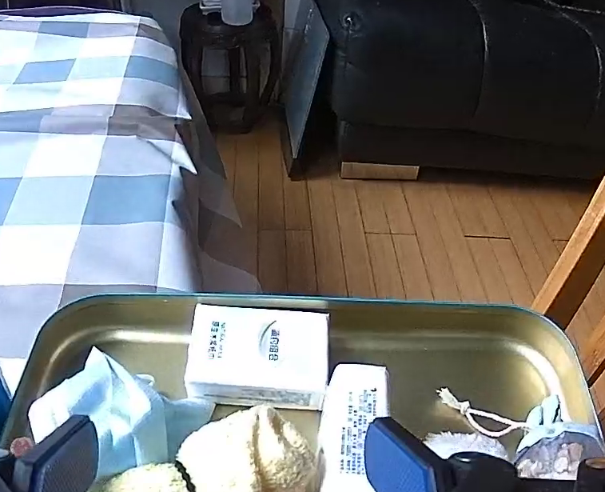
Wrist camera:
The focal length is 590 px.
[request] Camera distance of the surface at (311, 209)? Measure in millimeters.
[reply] 1092 millimeters
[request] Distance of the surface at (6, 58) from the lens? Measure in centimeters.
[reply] 62.6 centimeters
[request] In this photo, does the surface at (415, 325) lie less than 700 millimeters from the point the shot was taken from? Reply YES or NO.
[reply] YES
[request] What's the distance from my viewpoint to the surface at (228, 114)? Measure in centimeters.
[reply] 124.2 centimeters
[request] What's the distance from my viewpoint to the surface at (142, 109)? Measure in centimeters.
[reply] 54.7 centimeters
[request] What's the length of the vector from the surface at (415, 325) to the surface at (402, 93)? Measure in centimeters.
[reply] 73.5 centimeters
